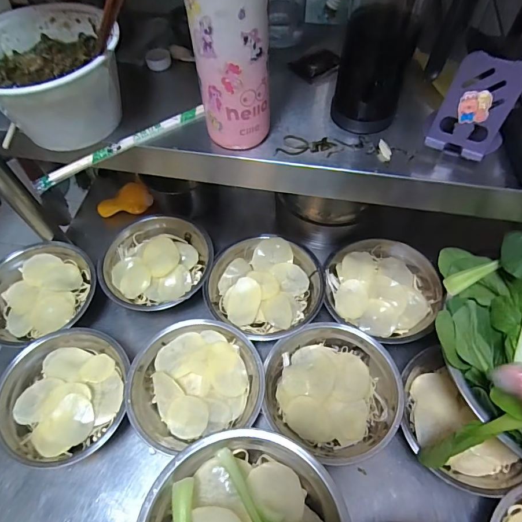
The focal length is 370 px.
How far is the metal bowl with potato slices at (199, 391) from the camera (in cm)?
54.7
